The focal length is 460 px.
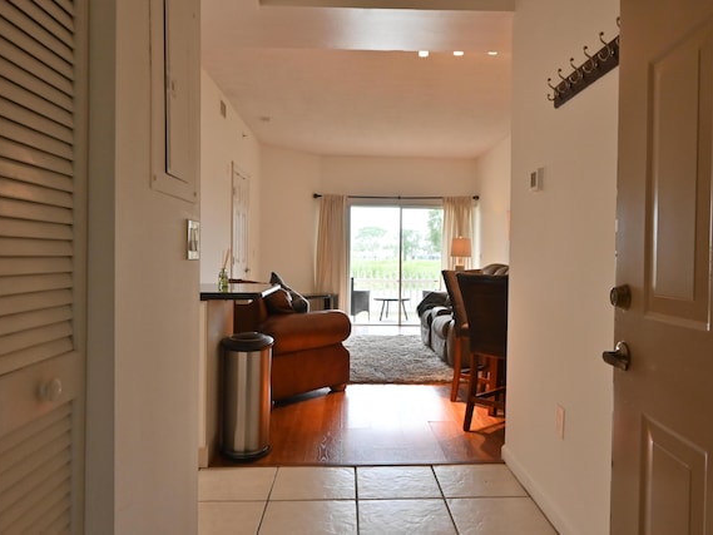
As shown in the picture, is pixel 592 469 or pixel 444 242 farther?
pixel 444 242

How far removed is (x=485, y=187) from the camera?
713 centimetres

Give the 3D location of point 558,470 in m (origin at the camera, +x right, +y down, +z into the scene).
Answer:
(0.86, 0.86, 1.91)

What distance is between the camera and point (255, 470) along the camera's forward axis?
2.46 meters

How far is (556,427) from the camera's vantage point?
193 centimetres

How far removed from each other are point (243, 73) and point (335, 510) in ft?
12.0

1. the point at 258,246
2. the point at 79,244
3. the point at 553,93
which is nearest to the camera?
the point at 79,244

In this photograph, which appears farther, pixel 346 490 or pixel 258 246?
pixel 258 246

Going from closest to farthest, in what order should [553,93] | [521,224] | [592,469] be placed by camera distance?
[592,469] → [553,93] → [521,224]

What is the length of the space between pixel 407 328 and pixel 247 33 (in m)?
5.43

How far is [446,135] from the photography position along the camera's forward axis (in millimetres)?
6215

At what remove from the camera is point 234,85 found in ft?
14.8

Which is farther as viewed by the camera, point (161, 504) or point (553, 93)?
point (553, 93)

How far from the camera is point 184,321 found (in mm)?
1456

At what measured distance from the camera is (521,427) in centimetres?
234

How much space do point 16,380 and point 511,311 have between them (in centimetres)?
228

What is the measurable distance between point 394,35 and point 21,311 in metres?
2.59

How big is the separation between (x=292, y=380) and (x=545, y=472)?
2.00 meters

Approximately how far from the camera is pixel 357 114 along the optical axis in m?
5.40

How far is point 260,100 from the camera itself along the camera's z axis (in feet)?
16.3

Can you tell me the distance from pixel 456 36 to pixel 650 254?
2.21 metres

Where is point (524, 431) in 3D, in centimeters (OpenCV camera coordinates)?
(86, 84, 230)

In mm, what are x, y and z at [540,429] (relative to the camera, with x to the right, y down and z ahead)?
(859, 753, 2100)
